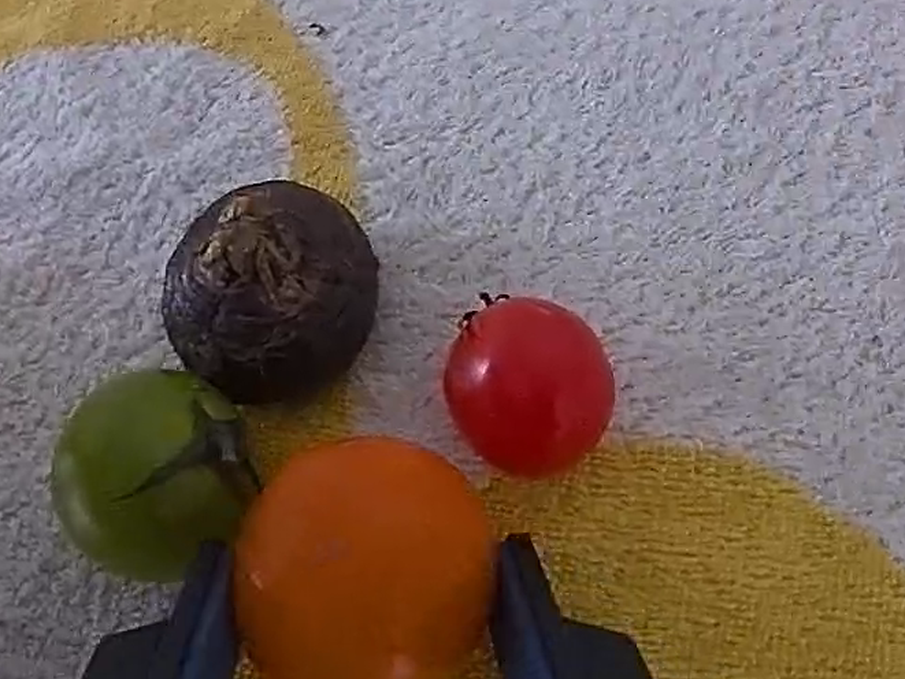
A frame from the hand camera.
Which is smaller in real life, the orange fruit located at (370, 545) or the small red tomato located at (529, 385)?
small red tomato
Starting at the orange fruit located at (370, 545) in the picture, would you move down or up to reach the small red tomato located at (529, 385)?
up
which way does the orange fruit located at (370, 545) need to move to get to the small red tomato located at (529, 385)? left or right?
right
